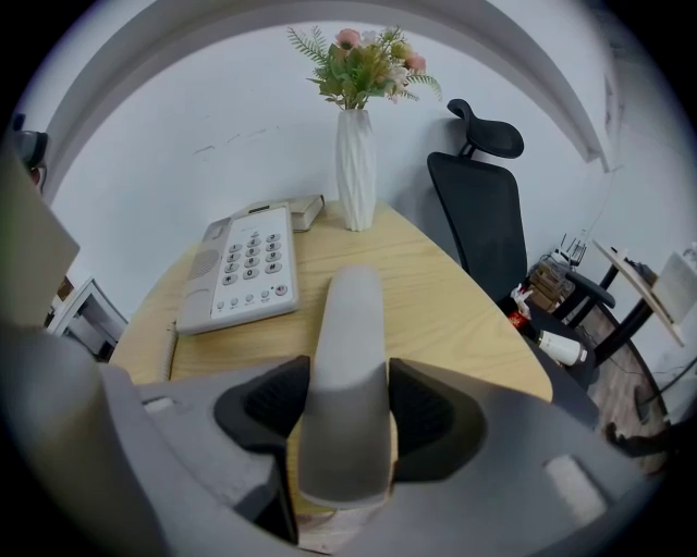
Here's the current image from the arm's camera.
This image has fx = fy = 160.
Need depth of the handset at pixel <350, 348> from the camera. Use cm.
10.5 cm from the camera.
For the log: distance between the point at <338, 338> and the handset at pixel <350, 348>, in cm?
My estimate is 1.1 cm.
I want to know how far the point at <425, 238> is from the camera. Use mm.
Close to 296 mm.
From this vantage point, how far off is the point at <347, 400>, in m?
Depth: 0.082 m.
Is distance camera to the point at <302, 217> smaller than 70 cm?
Yes.
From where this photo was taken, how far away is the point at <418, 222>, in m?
The camera is 0.636 m from the point at <418, 222>.
